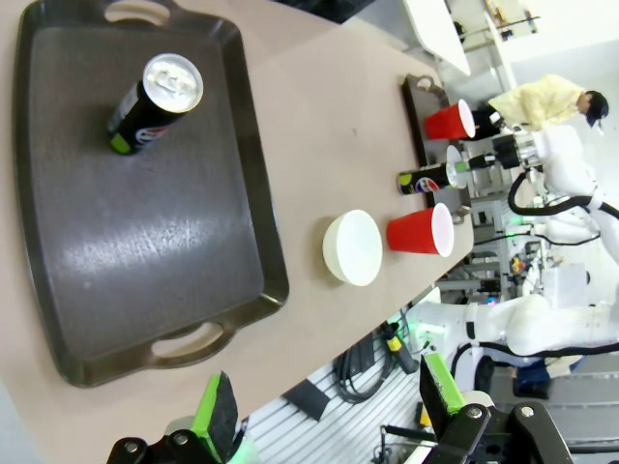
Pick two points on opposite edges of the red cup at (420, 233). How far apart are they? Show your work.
True span ≈ 8.1 cm
Opposite edges: (418, 252), (423, 210)
Apparent span = sqrt((423 - 418)^2 + (252 - 210)^2) = 42 px
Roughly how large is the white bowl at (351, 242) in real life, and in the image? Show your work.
True span ≈ 11.3 cm
Opposite edges: (353, 211), (353, 284)
Apparent span = 284 - 211 = 73 px
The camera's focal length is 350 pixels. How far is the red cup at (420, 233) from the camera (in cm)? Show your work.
Depth = focal length * true span / apparent span = 350 * 8.1 / 42 = 67.5 cm
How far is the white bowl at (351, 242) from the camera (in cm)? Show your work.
Depth = focal length * true span / apparent span = 350 * 11.3 / 73 = 54.2 cm
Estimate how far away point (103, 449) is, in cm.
28.0
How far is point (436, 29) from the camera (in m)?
1.293
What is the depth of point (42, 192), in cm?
26.4
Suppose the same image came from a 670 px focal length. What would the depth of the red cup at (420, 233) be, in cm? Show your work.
Depth = focal length * true span / apparent span = 670 * 8.1 / 42 = 129.2 cm
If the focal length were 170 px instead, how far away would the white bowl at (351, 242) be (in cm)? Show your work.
Depth = focal length * true span / apparent span = 170 * 11.3 / 73 = 26.3 cm
